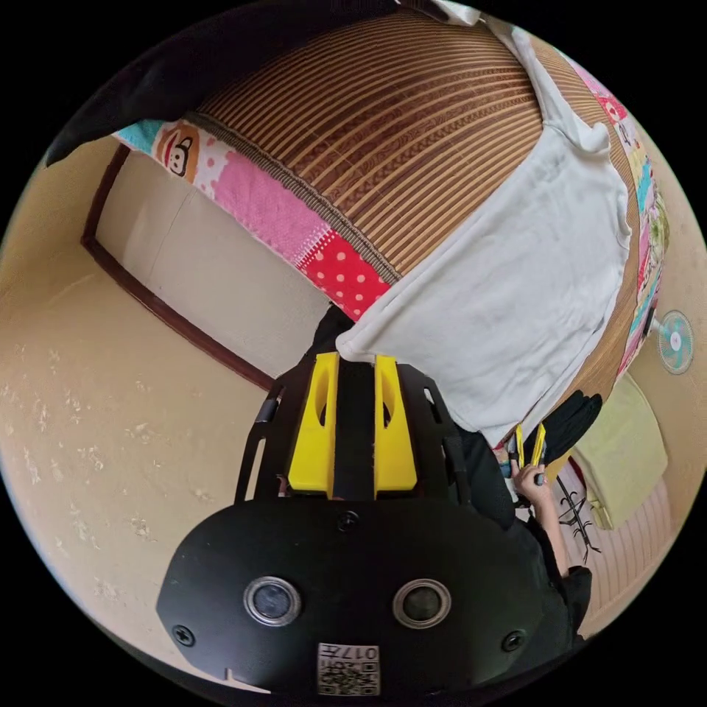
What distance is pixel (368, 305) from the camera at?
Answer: Close to 31.0 cm.
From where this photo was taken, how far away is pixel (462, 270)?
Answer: 26.2 cm, roughly.
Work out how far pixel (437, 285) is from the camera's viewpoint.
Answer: Roughly 26.9 cm from the viewpoint.
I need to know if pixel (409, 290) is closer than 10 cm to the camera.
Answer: no
